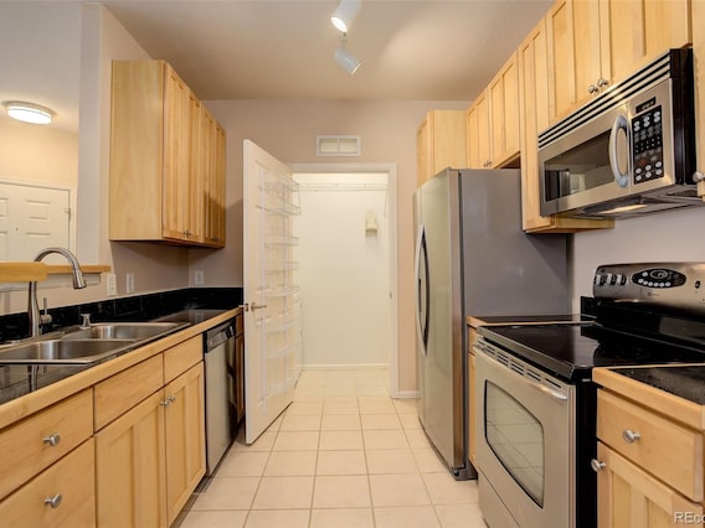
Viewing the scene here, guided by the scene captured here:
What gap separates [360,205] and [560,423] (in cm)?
333

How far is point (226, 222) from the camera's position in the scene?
3182mm

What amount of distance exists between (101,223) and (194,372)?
950 mm

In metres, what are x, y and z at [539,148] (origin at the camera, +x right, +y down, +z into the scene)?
(0.90, -0.56, 1.72)

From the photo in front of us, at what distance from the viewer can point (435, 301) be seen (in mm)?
2167

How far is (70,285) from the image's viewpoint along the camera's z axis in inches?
68.2

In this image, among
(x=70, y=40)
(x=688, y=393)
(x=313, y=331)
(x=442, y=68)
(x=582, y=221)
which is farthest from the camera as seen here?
(x=313, y=331)

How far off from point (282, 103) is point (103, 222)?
6.09ft

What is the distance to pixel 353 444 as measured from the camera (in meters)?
2.39

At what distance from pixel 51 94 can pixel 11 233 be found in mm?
905

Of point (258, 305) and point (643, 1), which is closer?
point (643, 1)

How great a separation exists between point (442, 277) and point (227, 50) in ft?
6.84

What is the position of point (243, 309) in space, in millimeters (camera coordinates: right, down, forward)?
(-733, 307, 2446)

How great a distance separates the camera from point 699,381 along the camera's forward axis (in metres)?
0.87

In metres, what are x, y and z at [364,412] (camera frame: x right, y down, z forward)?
(0.10, 1.20, 2.92)

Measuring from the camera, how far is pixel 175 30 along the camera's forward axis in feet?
7.40

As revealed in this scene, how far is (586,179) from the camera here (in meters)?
1.44

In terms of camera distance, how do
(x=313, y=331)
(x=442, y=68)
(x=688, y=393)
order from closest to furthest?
(x=688, y=393)
(x=442, y=68)
(x=313, y=331)

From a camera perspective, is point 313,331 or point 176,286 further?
point 313,331

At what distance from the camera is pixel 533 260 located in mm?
1970

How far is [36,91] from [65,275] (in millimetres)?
1467

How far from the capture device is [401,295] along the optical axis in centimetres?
317

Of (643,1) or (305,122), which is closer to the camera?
(643,1)
